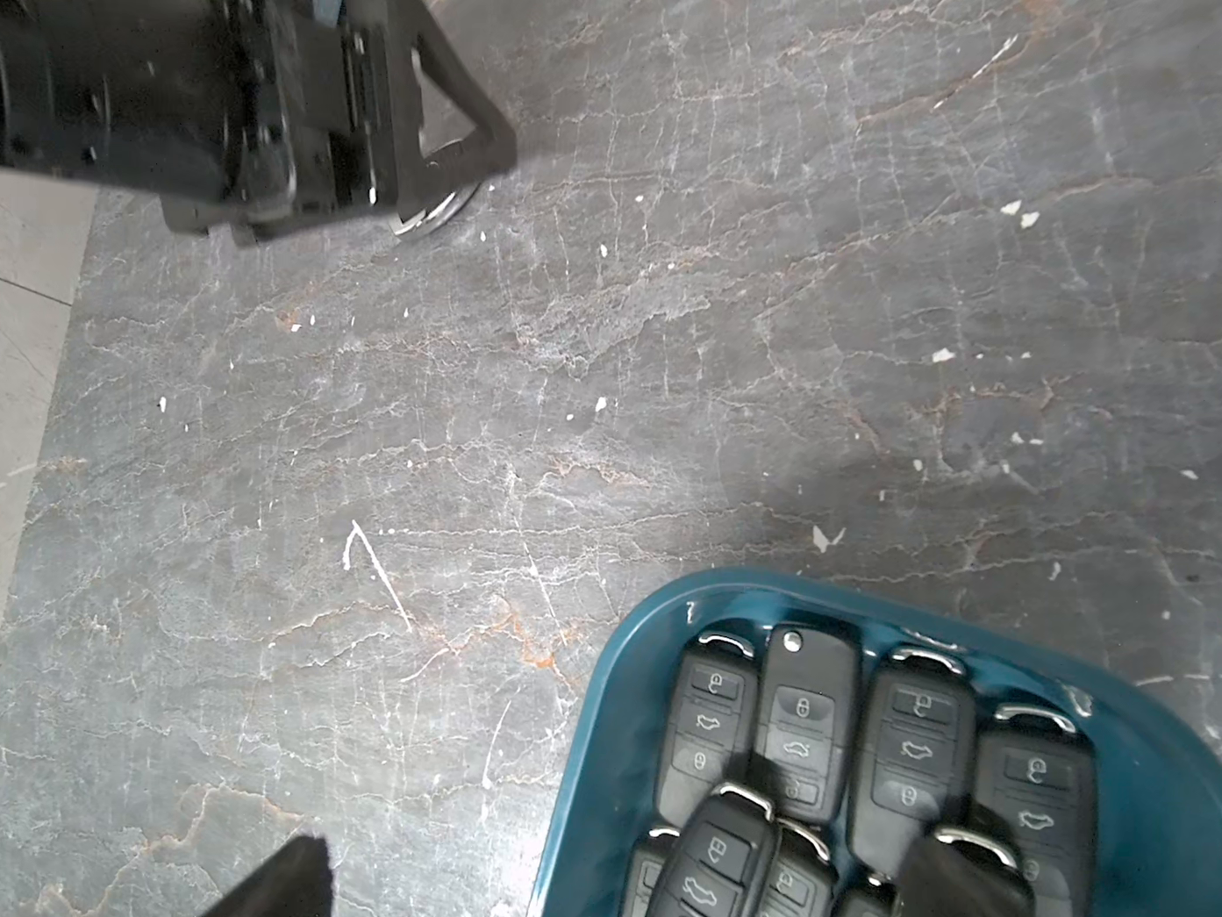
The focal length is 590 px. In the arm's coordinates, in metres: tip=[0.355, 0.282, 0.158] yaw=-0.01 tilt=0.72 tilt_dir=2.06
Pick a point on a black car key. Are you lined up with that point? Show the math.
Black car key: at (711, 714)
Going straight down, the gripper lands at: (764, 737)
Error right in the picture ≈ -0.019 m
Error up in the picture ≈ 0.007 m
Picture right, in the arm's axes = (cos(yaw), sin(yaw)) = (cos(-0.01), sin(-0.01)) = (1.000, -0.010)
Picture up, in the arm's axes = (-sin(yaw), cos(yaw)) = (0.010, 1.000)
Move = error right * picture right + error up * picture up = -0.019 * (1.000, -0.010) + 0.007 * (0.010, 1.000) = (-0.019, 0.007) m
Target = tip + move = (0.355, 0.282) + (-0.019, 0.007) = (0.336, 0.289) m
Length of the move = sqrt((-0.019)^2 + 0.007^2) = 0.02025 m
Lined up (within 0.02 m)? 0.02025 >= 0.02, so no
